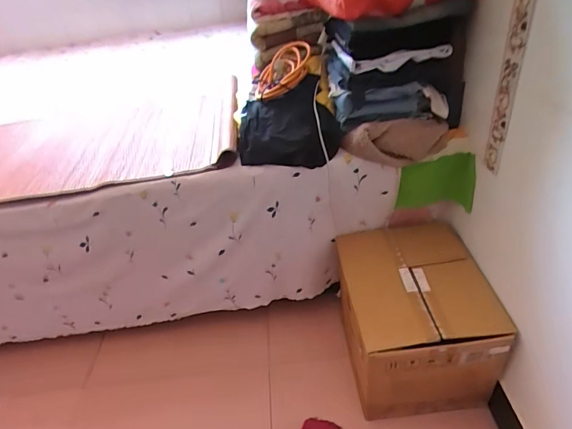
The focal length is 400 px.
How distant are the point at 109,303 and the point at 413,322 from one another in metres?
0.937

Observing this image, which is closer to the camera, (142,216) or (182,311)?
(142,216)

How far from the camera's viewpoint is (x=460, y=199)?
1058mm

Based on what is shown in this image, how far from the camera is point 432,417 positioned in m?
1.066

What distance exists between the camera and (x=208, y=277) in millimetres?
1249

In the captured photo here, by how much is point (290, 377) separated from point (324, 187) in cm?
60.5

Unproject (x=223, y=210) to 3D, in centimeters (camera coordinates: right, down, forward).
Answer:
(-17.4, -1.0, 110.4)

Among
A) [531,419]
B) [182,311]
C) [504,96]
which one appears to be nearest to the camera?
[504,96]

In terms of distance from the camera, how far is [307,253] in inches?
47.80

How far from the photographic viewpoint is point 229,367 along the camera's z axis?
125.3 cm

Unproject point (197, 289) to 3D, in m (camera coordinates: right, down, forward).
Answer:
(-0.287, 0.243, 1.278)

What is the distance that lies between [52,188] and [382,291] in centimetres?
92.5

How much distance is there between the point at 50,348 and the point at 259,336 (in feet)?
2.395

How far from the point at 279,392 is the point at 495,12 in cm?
115.8

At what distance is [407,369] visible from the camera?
3.104ft

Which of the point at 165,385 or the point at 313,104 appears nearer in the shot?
the point at 313,104

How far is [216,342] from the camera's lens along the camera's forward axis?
1298 mm

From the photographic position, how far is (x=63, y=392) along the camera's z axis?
1.264 m

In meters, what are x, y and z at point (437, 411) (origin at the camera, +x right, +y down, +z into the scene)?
(0.410, 0.532, 1.068)

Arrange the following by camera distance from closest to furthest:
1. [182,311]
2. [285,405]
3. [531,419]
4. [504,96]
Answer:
[504,96]
[531,419]
[285,405]
[182,311]

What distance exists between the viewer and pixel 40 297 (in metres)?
1.218

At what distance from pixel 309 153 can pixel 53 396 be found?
3.661 ft

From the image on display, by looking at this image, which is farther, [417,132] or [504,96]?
[417,132]
